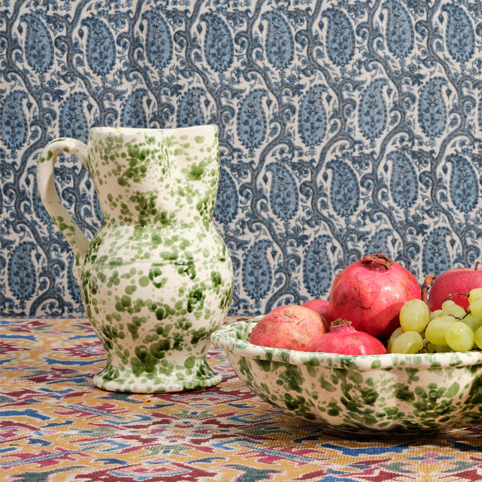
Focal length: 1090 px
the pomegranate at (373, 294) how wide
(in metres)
about 0.073 metres

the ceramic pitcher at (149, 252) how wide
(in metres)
about 0.146 metres

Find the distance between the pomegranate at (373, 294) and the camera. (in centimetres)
about 87.5 centimetres

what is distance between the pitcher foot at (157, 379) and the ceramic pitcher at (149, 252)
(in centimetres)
about 12.5 centimetres

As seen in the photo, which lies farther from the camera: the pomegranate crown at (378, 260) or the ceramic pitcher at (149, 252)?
the ceramic pitcher

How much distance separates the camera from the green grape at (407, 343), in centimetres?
about 83.3 centimetres

